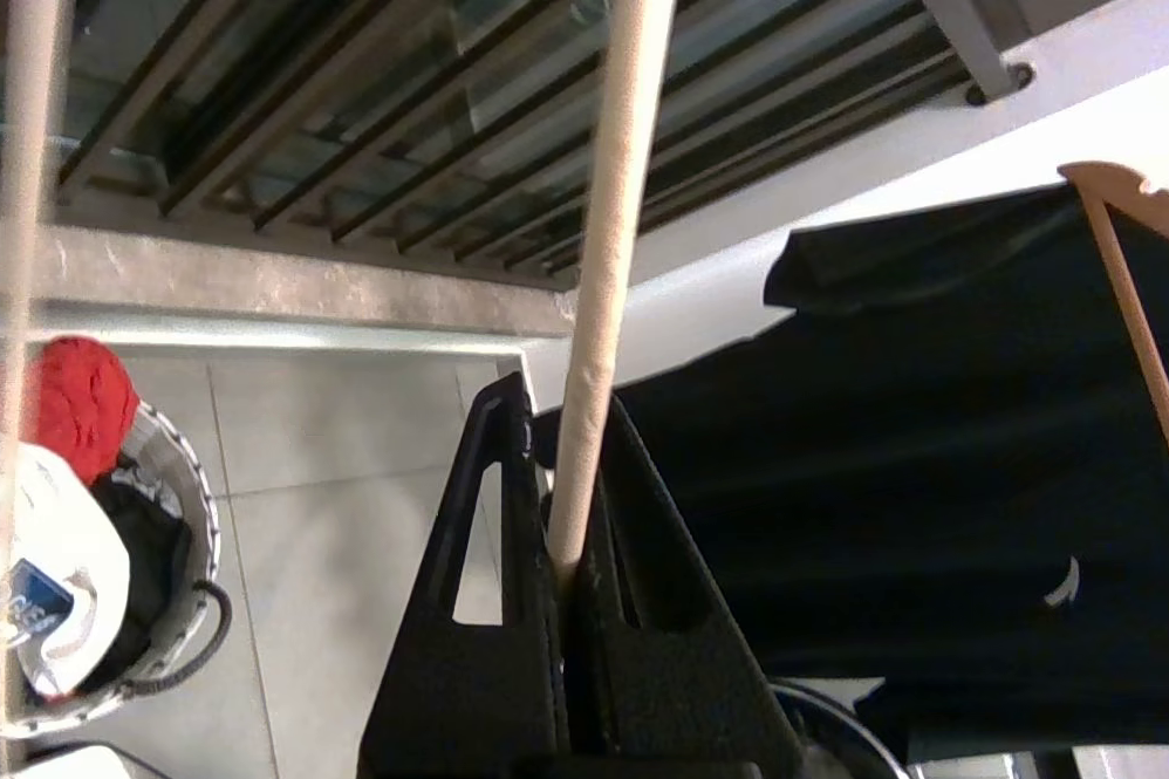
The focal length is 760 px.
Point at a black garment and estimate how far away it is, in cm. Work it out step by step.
Position in the image: (909, 449)
Edges: (826, 231), (1001, 730)
Apparent size = √((1001 − 826)² + (730 − 231)²) = 529 px
Physical size ≈ 48.5 cm
Distance from the camera = focal length × physical size / apparent size = 760 × 48.5 / 529 = 69.7 cm
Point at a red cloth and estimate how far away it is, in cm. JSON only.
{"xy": [86, 394], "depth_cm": 79.0}
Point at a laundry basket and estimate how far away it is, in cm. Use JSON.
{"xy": [159, 449], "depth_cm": 89.5}
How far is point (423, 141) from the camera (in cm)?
93.1
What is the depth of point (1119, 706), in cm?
63.0
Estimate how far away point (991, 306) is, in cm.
63.6
